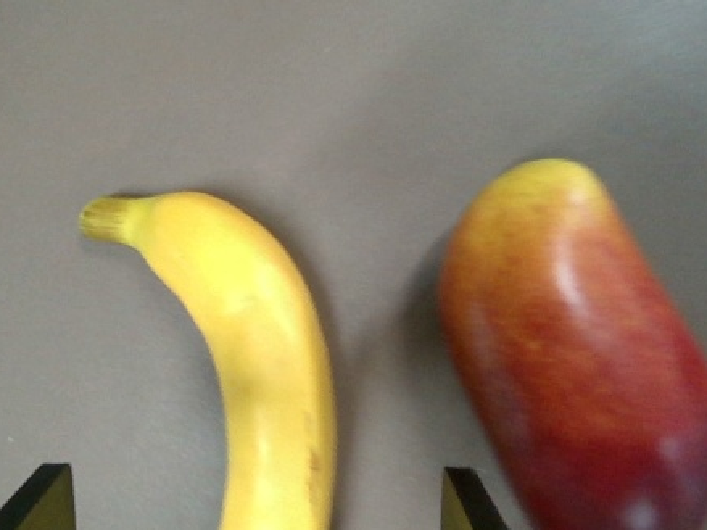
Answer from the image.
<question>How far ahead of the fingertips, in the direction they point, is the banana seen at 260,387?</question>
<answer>3.6 centimeters from the fingertips.</answer>
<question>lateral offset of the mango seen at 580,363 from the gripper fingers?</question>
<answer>About 8.4 centimeters right, I think.</answer>
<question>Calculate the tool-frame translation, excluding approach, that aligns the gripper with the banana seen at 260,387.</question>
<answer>It's 0.1 centimeters left and 2.0 centimeters up.</answer>
